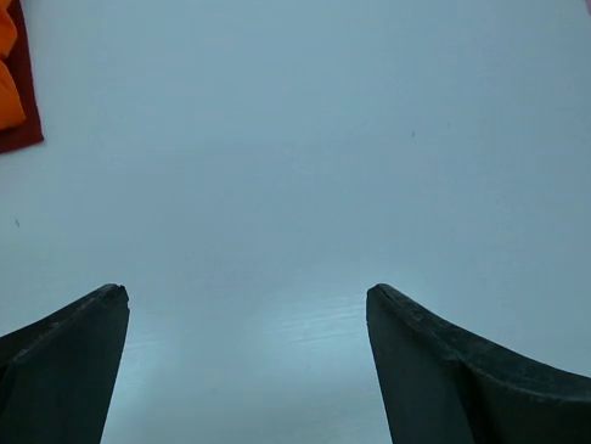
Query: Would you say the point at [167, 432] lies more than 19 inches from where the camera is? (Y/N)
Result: N.
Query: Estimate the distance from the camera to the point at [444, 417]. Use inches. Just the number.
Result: 3.4
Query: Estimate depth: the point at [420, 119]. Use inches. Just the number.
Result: 19.2
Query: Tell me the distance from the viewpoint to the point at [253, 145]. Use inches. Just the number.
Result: 17.0
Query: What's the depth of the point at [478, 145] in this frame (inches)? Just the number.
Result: 19.5
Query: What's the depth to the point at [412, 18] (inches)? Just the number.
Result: 21.0
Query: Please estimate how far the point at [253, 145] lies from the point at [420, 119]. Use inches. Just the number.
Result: 6.9
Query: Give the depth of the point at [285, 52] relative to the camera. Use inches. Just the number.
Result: 18.7
